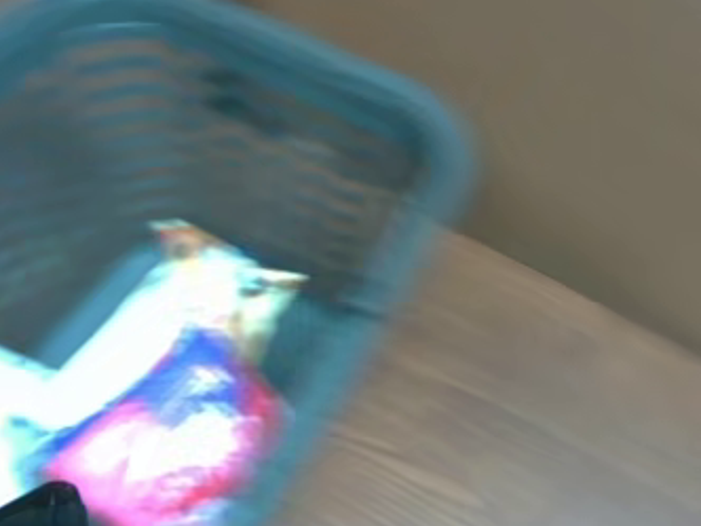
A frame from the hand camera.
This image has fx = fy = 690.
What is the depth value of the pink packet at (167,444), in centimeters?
~51.6 centimeters

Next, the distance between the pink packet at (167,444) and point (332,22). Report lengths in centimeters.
~43.9 centimeters

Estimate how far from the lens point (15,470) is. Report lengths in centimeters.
~48.6 centimeters

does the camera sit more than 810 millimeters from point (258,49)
no

